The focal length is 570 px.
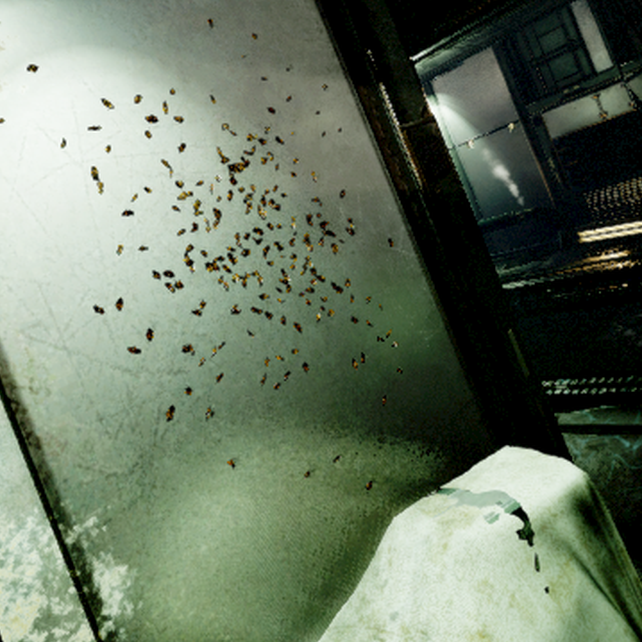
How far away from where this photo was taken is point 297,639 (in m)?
1.67

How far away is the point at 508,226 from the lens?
13015 millimetres

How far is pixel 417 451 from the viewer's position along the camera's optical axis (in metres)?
2.12

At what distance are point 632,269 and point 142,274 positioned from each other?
29.6 feet

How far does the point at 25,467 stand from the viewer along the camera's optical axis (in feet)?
3.89

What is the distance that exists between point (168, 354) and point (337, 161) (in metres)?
0.99

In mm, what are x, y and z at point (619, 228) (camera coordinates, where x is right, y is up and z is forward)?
(5106, 1685, 10550)

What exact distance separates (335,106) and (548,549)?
1.53 meters

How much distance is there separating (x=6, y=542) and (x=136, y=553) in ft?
1.02

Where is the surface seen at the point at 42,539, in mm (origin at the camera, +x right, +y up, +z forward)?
(-580, -447, 1199)

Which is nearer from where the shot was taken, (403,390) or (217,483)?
(217,483)

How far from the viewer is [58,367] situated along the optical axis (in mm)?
1278

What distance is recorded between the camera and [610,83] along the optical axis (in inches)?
438

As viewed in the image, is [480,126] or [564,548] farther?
[480,126]

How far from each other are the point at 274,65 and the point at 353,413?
1.21 m

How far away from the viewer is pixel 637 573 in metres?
1.45

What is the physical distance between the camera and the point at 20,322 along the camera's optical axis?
1227 millimetres

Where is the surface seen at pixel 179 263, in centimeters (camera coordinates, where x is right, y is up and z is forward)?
(-39, 16, 154)

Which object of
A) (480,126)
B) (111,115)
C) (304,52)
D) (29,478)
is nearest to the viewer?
(29,478)

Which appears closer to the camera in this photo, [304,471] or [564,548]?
[564,548]

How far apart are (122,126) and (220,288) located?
532 millimetres

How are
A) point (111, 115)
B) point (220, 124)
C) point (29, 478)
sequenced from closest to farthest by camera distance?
point (29, 478)
point (111, 115)
point (220, 124)

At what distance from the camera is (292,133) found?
5.75 feet
